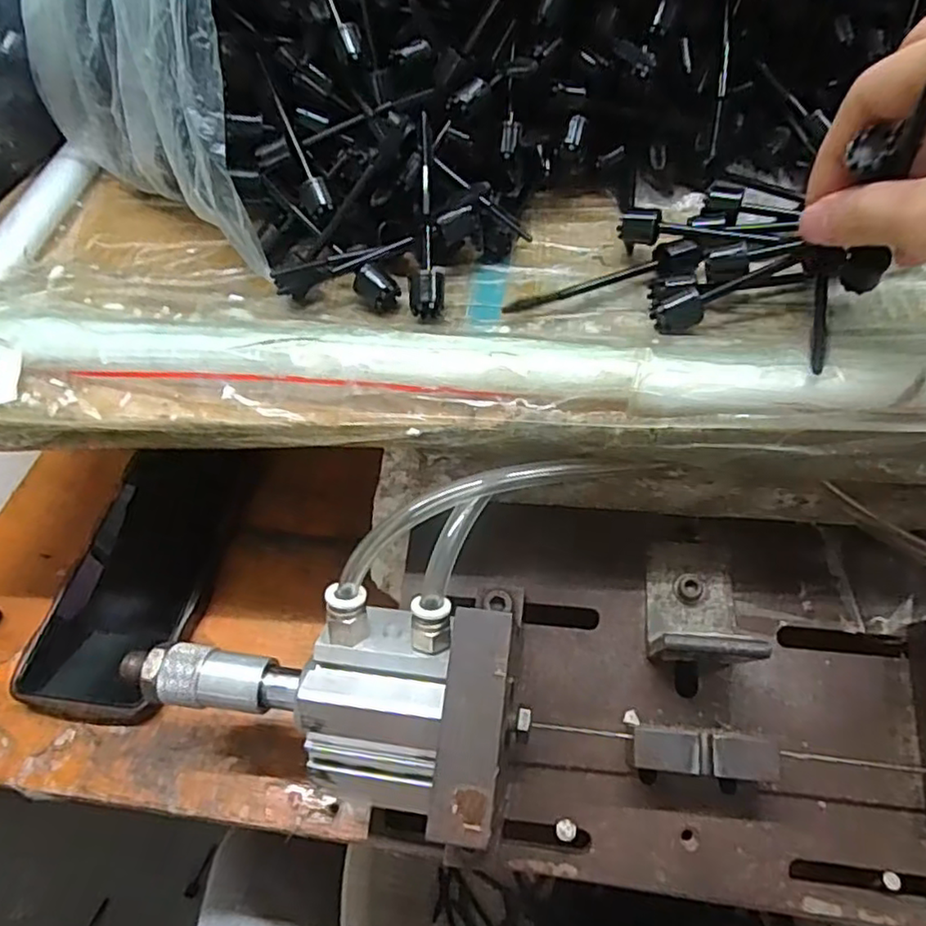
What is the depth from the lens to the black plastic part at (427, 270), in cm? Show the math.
Edge pixels: (427, 113), (427, 321)
Actual size across the line of sight ≈ 8.7 cm
Apparent size = 321 - 113 = 208 px
Focal length ≈ 650 px
Depth = focal length · actual size / apparent size = 650 · 8.7 / 208 = 27.2 cm
